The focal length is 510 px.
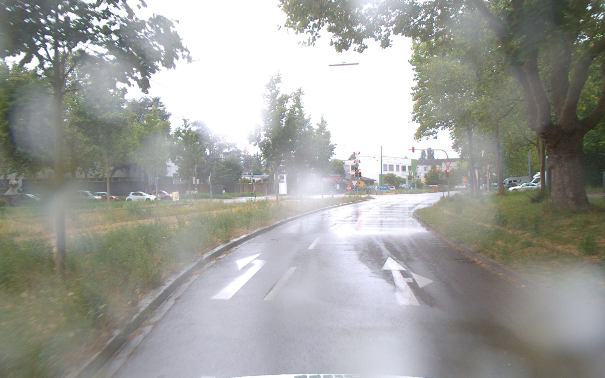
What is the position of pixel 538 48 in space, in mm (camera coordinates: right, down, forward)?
(3939, -2220, 8654)

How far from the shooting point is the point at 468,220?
60.7ft

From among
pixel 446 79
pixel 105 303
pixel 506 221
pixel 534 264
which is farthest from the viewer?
pixel 446 79

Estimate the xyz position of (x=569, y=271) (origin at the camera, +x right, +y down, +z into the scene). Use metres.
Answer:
(4.33, 1.35, 8.40)

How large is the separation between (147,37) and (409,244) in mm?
9506

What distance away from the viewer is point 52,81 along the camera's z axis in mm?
5687

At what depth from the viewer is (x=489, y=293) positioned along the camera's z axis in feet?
25.7

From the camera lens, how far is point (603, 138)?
32464 millimetres

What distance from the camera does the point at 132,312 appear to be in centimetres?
515

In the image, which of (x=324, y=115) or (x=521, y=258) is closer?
(x=521, y=258)

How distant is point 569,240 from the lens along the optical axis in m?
11.0

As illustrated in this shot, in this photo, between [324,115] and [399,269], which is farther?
[324,115]

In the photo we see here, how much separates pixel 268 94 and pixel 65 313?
847 inches

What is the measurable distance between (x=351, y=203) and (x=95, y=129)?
24.8 meters

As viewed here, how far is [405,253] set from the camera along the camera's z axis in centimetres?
1238

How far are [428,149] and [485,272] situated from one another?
1890 inches

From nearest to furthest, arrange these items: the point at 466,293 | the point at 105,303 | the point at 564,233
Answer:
the point at 105,303
the point at 466,293
the point at 564,233

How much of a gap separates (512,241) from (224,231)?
7.18m

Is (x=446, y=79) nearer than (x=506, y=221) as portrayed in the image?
No

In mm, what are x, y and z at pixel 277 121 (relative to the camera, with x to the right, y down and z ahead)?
(-1520, -3104, 25856)

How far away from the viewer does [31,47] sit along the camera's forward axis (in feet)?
21.5

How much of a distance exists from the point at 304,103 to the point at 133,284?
89.9ft

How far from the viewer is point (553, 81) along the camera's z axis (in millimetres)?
15344
